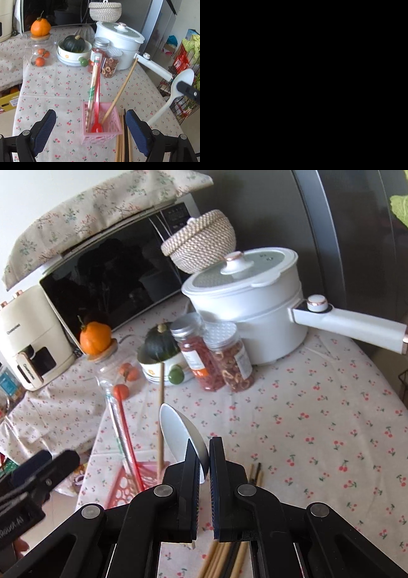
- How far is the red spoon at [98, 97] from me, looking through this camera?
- 0.219 meters
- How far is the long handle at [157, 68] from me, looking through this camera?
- 0.434 meters
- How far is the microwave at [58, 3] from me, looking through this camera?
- 0.387 meters
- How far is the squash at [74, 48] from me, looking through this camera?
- 0.413 meters
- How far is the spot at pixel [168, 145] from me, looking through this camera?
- 0.059 meters
